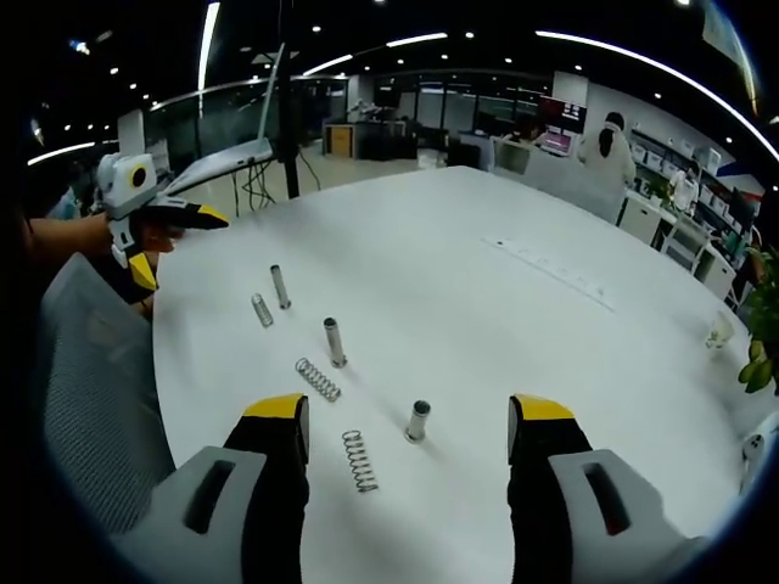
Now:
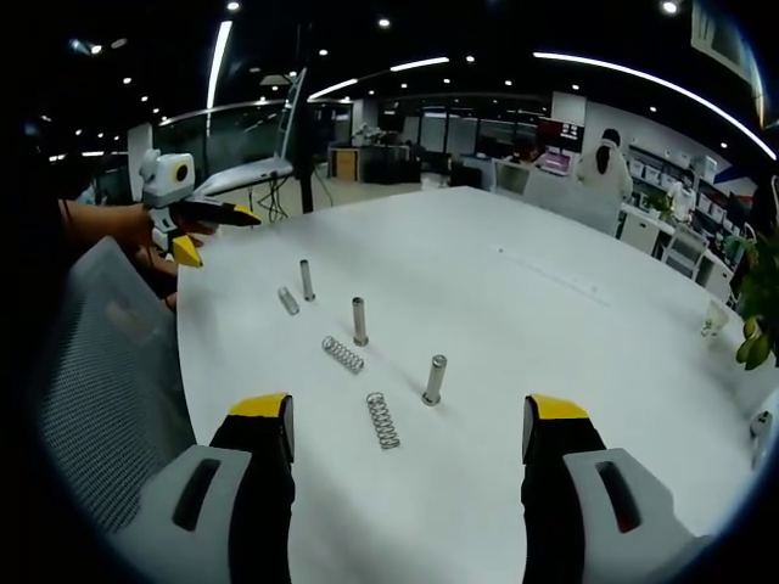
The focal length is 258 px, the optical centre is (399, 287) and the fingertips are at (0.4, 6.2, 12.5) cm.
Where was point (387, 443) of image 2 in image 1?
[365, 486]
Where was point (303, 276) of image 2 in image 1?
[276, 283]
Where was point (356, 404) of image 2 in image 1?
[332, 439]
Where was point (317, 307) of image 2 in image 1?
[293, 316]
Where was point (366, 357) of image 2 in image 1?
[344, 382]
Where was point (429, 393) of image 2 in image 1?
[411, 429]
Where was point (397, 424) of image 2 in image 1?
[375, 464]
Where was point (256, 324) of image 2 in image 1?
[228, 336]
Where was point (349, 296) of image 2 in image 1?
[323, 313]
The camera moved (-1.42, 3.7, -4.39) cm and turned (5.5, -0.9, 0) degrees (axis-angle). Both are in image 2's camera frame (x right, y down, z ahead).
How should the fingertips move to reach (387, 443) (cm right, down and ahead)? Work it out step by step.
In image 1: (365, 486)
Lens distortion: too large to triangulate
Depth: about 18.2 cm
Right of the camera: about -1.0 cm
Down from the camera: about 12.6 cm
Offset = (right, down, depth) - fingertips = (-1.0, 12.6, 18.2) - (0.4, 6.2, 12.5) = (-1.4, 6.4, 5.7) cm
Between the fingers? no
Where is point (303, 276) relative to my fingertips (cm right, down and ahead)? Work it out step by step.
In image 1: (276, 283)
Lens distortion: small
Without the rotation = (276, 283) rotated by (-5.5, 0.9, 0) degrees = (281, 308)
Shift in y = 308 - 276 = 32 px
Pixels from centre = 308 - 287 = 21 px
Depth = (focal length * move down - pixels from centre * move ahead) / shift = (258 * 3.7 - 21 * (-4.39)) / 32 = (954.6 - (-92.19)) / 32 = 1046.79 / 32 = 32.7 cm
Right of the camera: about -12.8 cm
Down from the camera: about -1.4 cm
Offset = (right, down, depth) - fingertips = (-12.8, -1.4, 32.7) - (0.4, 6.2, 12.5) = (-13.2, -7.6, 20.2) cm
Between the fingers? no
